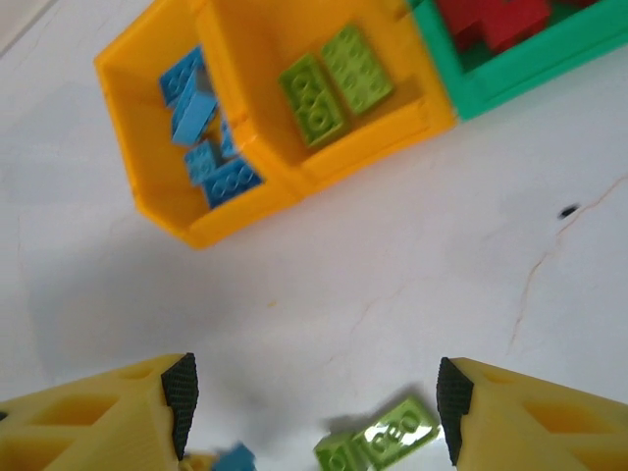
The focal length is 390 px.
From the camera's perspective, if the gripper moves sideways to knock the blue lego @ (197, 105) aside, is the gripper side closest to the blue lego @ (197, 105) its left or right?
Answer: left
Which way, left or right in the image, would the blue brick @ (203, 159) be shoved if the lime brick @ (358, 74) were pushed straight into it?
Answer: left
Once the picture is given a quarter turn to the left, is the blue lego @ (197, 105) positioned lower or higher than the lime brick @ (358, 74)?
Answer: lower
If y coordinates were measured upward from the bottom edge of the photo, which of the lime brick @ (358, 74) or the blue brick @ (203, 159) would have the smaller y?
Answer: the blue brick
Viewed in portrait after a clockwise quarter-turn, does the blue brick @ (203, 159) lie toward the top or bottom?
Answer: top
